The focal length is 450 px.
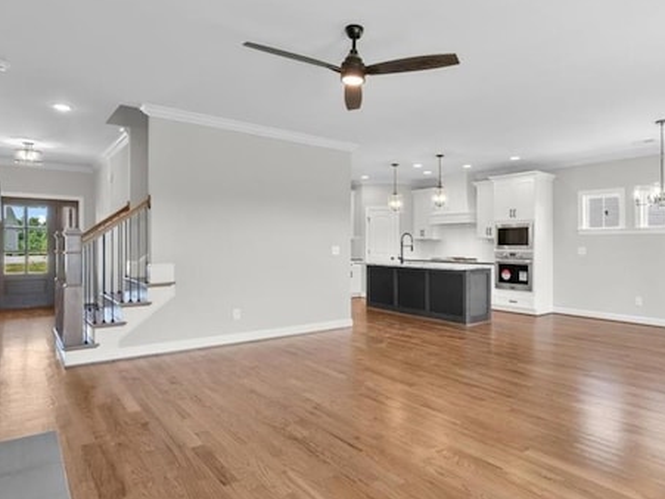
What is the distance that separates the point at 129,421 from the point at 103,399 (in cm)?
60

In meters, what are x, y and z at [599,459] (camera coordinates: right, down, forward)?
(1.55, 1.22, 2.54)

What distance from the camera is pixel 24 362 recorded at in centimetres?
513

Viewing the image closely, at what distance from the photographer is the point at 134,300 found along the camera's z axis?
5.30 m

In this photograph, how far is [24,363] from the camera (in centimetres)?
507

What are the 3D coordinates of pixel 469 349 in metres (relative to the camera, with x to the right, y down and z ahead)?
(1.64, 1.18, 5.29)

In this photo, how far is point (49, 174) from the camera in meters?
9.09

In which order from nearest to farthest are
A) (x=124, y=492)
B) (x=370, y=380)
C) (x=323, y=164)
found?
(x=124, y=492)
(x=370, y=380)
(x=323, y=164)

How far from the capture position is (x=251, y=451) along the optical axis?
285 cm

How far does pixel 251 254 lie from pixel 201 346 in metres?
1.21

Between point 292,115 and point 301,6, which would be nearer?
point 301,6

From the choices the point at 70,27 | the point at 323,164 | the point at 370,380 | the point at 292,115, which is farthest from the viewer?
the point at 323,164

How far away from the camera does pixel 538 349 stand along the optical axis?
5226 millimetres

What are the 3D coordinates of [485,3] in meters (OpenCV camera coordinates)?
(0.95, -1.52, 2.64)

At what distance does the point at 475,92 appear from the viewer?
167 inches

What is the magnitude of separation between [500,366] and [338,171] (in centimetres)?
352

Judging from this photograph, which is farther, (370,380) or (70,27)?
(370,380)

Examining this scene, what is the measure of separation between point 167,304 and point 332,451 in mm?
3123

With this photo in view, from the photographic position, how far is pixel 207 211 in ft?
18.0

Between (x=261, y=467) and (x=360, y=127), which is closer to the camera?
(x=261, y=467)

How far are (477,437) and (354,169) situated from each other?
656cm

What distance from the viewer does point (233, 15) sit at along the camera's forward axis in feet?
9.67

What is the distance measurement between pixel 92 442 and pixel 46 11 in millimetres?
2763
